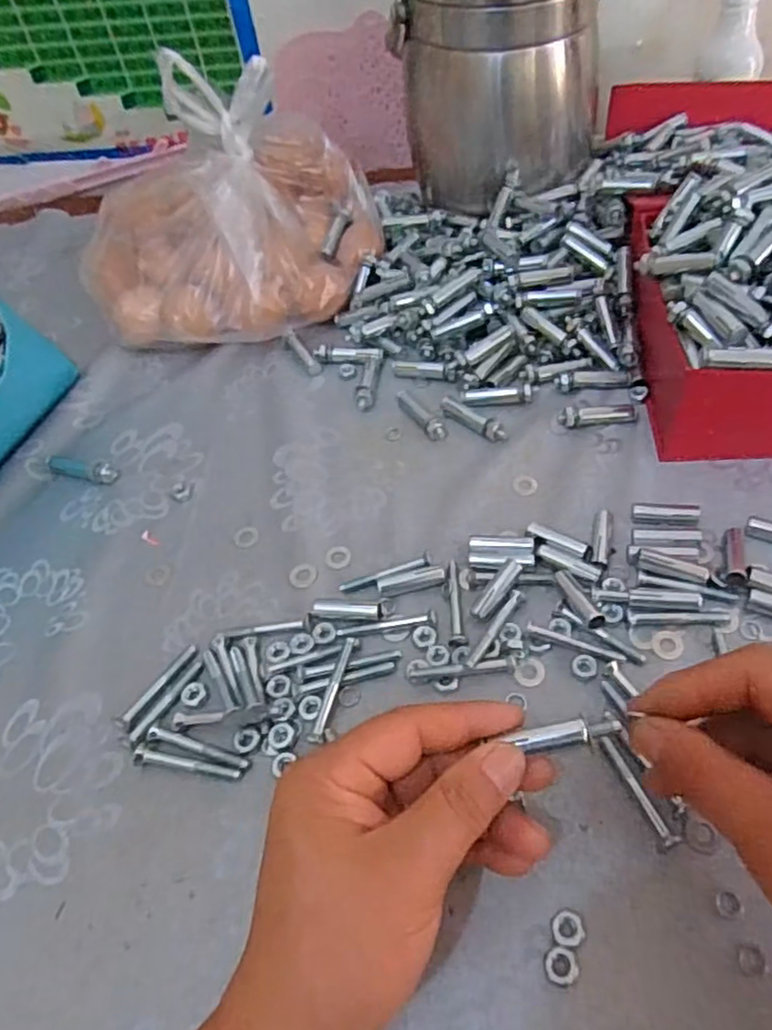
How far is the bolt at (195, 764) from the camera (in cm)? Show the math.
Opposite edges: (134, 755), (243, 774)
Actual span: about 5.6 cm
Apparent span = sqrt((243 - 134)^2 + (774 - 755)^2) = 111 px
Focal length: about 680 px
Depth = focal length * actual span / apparent span = 680 * 5.6 / 111 = 34.3 cm
